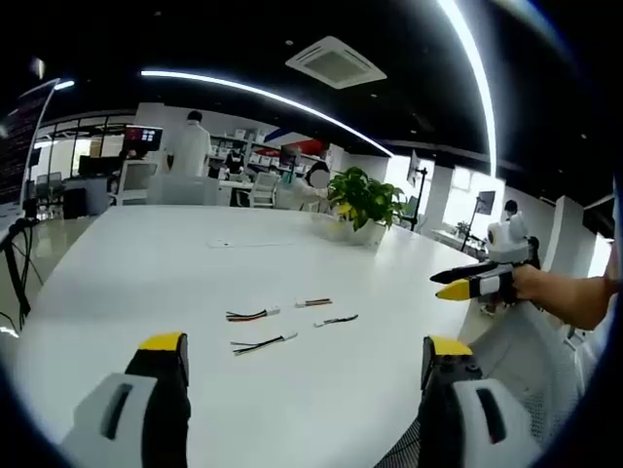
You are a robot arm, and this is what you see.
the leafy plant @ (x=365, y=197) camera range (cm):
80.2
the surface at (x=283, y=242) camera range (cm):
70.9
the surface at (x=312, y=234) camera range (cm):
88.3
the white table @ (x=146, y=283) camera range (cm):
29.4
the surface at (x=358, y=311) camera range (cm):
38.4
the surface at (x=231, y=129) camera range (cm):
491.3
